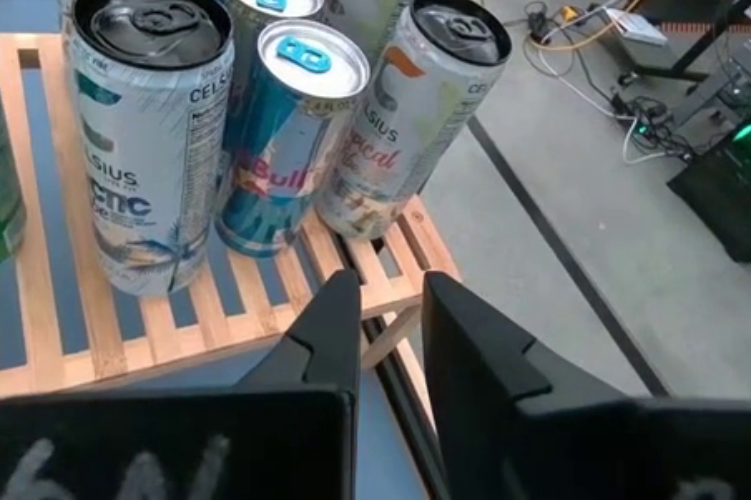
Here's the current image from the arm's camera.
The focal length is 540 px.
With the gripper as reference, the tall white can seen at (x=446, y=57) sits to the right.
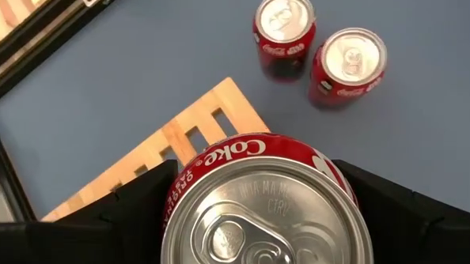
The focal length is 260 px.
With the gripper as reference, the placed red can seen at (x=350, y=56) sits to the right.
